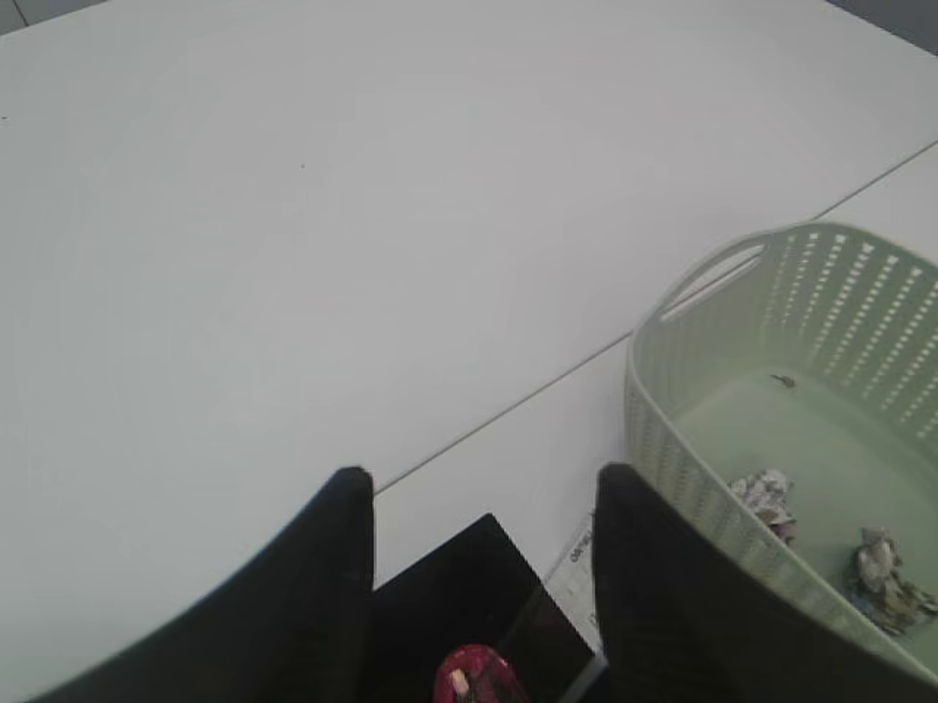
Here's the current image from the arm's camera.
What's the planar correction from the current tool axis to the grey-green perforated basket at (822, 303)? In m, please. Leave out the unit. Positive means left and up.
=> (-0.176, -0.048)
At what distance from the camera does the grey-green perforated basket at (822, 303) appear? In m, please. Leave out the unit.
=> 0.370
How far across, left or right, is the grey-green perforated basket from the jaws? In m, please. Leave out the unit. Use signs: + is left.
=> -0.176
